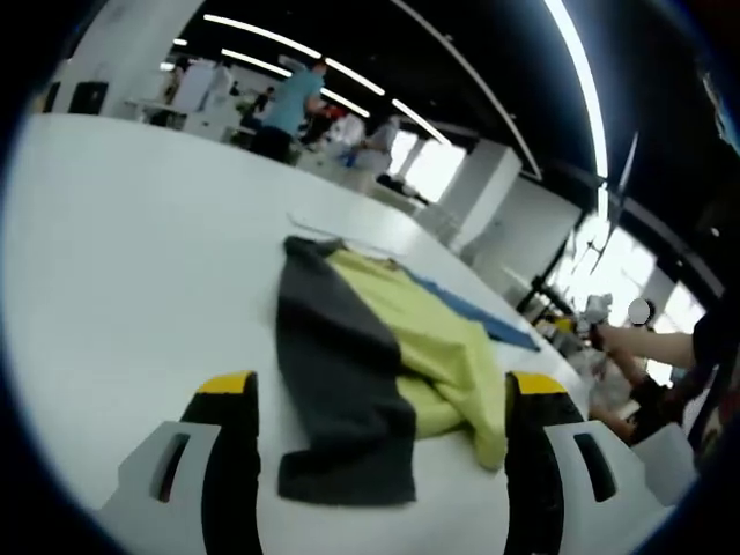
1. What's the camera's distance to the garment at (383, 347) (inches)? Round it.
Approx. 8in.
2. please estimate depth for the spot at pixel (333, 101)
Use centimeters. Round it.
Approx. 479cm.
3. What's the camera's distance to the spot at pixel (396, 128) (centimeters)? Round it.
Approx. 200cm.
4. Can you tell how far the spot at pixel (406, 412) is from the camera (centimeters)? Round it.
Approx. 16cm.
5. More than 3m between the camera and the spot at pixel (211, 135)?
No.
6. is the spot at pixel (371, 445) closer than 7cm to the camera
No.
